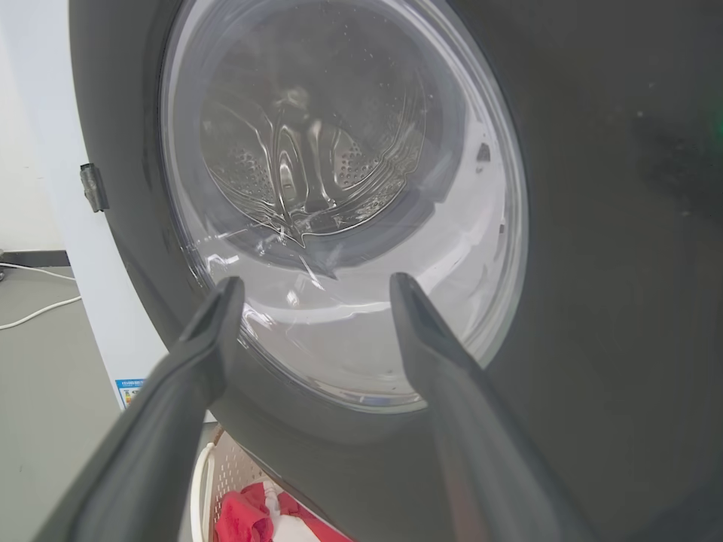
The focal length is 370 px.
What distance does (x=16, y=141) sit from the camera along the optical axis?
2.571 feet

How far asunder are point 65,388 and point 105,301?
0.370 meters

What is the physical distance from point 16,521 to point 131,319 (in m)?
0.342

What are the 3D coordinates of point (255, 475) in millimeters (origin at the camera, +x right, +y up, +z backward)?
(-151, -291, -515)

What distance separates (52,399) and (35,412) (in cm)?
3.2

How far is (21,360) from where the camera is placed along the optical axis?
2.269ft

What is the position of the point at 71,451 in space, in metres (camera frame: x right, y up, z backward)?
(-0.472, -0.296, -0.556)

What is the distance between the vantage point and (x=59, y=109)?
12.53 inches

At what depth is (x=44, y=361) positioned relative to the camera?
69.8cm

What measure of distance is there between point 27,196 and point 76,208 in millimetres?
750

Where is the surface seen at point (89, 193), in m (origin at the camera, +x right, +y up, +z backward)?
(-0.268, 0.077, -0.336)

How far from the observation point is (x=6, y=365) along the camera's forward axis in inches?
26.68

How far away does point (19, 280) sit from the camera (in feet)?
2.976

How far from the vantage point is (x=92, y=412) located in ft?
2.027

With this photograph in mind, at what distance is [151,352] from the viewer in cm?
49.5

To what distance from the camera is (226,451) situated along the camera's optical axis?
0.468 metres

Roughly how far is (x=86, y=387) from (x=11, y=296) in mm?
440
